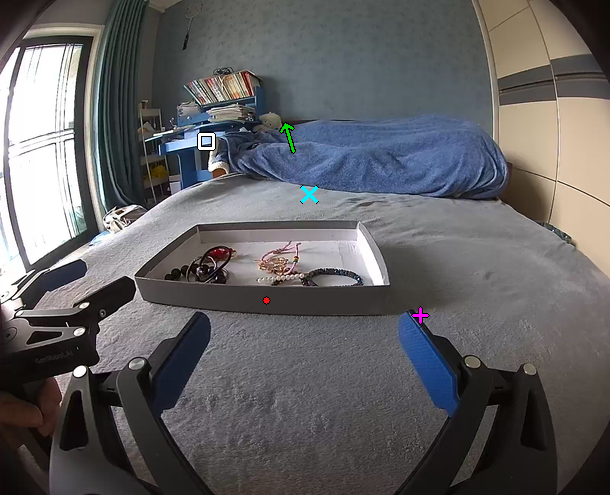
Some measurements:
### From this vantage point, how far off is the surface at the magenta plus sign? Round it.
approx. 9 inches

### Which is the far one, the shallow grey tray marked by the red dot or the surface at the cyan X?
the surface at the cyan X

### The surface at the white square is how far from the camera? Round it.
approx. 54 inches

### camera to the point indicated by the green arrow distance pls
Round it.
approx. 63 inches

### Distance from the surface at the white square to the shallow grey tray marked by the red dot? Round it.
approx. 60 inches

